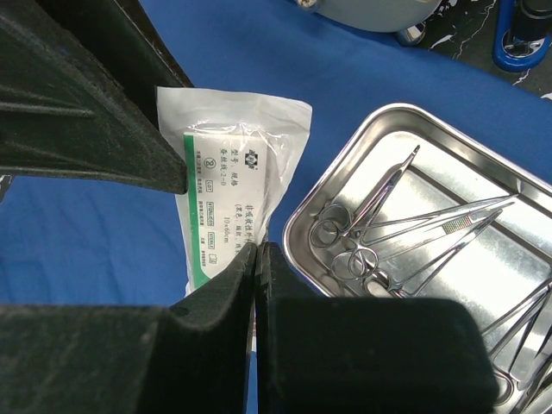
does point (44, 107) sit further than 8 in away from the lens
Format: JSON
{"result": false}

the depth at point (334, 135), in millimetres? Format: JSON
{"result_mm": 323}

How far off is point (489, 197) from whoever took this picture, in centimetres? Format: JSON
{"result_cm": 26.8}

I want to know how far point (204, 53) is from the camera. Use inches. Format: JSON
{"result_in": 15.5}

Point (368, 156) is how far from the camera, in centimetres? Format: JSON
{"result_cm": 30.8}

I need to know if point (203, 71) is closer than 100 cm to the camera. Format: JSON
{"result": true}

